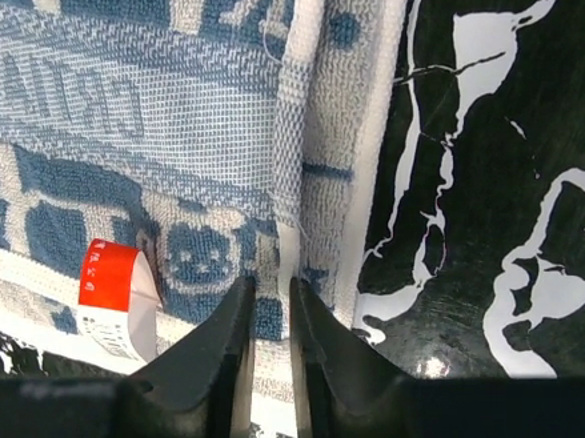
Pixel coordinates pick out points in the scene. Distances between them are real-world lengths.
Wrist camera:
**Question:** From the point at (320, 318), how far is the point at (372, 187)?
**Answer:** Approx. 1.5 in.

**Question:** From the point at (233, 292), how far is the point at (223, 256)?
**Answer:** Approx. 1.1 in.

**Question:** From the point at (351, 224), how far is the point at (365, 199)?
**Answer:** Approx. 0.3 in.

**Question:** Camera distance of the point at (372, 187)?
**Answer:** Approx. 5.2 in.

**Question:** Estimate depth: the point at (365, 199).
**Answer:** Approx. 5.3 in.

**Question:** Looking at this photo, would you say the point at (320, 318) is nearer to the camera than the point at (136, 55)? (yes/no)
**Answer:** Yes.

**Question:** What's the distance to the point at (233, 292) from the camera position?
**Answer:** Approx. 5.2 in.

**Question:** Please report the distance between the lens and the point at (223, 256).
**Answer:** Approx. 6.2 in.

